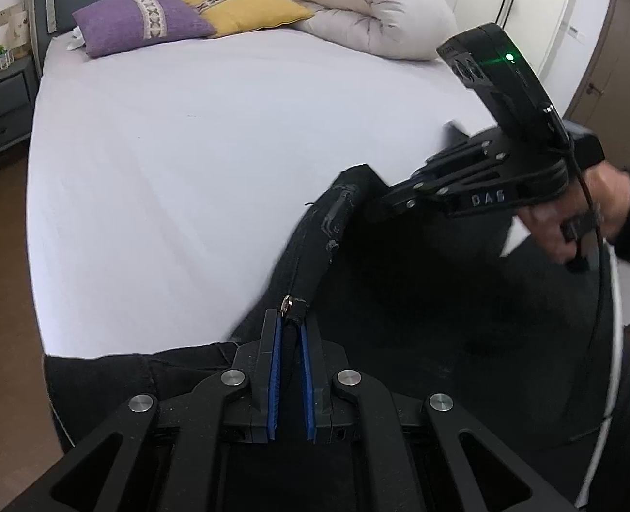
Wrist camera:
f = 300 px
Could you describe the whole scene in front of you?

My gripper is holding a piece of black fabric at the edge of a bed with a white sheet. On the right, a hand holds another black gripping device with a green light, which also meets the fabric. Purple and yellow pillows and a bunched-up pale duvet lie at the far end of the bed.

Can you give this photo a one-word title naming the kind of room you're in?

Bedroom

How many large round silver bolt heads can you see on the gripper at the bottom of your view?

Four bolt heads

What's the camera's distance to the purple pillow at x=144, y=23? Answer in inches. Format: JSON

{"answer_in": 24.9}

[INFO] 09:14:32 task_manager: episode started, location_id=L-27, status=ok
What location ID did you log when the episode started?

L-27

